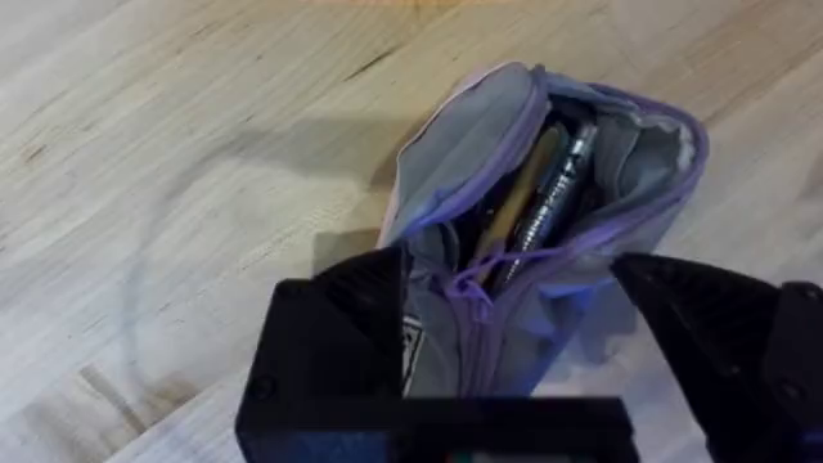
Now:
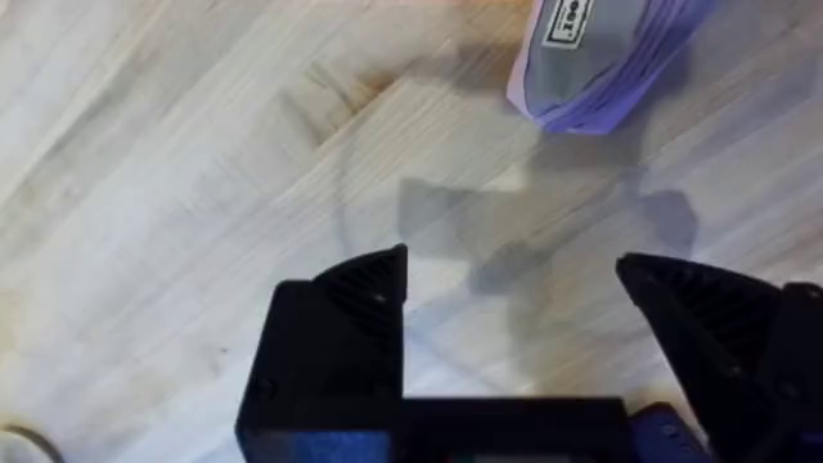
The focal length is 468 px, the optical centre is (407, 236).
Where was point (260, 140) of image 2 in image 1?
out of view
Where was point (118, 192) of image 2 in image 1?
out of view
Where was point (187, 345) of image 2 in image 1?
out of view
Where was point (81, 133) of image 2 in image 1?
out of view
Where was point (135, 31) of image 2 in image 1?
out of view
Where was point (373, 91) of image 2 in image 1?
[166, 404]
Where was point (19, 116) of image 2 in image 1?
out of view
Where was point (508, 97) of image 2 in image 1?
hidden
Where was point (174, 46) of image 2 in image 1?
out of view
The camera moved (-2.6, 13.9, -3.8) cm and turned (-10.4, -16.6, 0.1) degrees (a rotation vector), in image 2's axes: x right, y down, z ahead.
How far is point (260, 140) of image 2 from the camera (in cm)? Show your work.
Same point in image 1: out of view, so can't triangulate
Depth by eye ≈ 34.4 cm
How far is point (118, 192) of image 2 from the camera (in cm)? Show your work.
Same point in image 1: out of view, so can't triangulate
Depth by eye ≈ 37.5 cm
